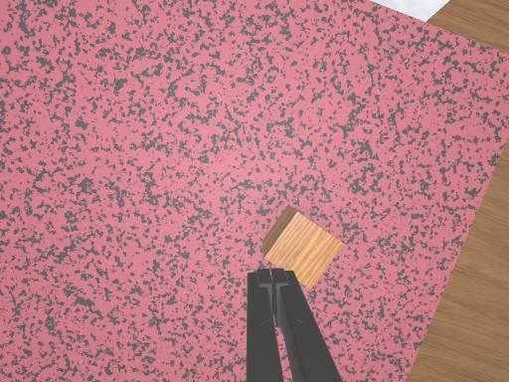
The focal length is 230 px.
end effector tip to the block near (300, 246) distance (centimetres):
8.3
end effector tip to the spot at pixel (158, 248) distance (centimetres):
17.0
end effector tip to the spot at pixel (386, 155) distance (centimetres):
20.1
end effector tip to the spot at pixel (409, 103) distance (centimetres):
24.2
